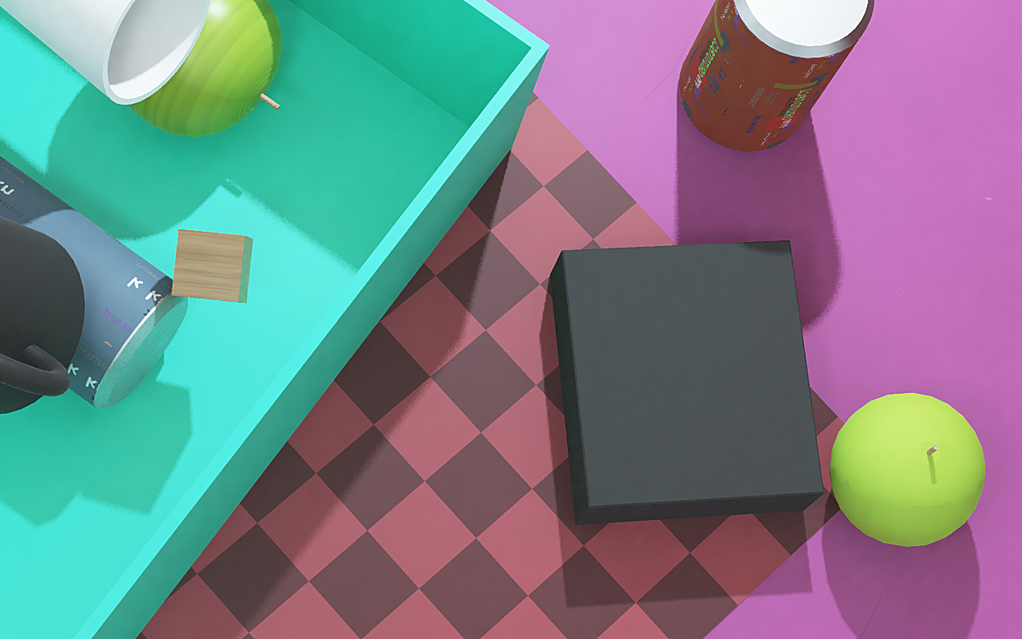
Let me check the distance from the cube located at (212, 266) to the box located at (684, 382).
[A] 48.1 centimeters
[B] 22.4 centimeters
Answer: B
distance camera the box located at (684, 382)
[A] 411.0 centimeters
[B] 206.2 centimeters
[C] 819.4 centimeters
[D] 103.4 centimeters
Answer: D
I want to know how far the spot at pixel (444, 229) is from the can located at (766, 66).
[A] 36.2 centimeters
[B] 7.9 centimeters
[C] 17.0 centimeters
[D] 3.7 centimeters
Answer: C
